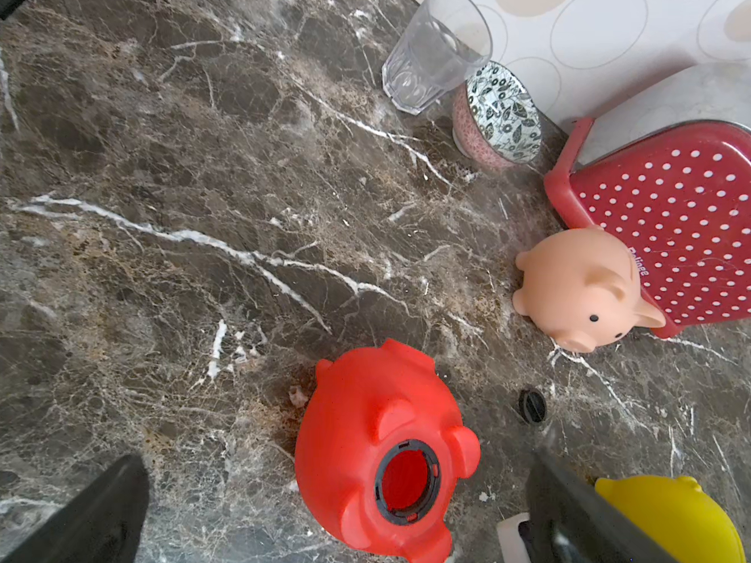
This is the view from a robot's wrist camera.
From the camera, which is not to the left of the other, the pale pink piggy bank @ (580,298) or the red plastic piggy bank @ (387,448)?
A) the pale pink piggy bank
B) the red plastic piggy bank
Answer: A) the pale pink piggy bank
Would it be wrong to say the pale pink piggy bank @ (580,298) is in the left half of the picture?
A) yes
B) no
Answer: A) yes
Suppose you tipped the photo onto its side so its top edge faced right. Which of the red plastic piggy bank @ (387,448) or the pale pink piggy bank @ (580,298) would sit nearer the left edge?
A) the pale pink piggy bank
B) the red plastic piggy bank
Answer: B) the red plastic piggy bank
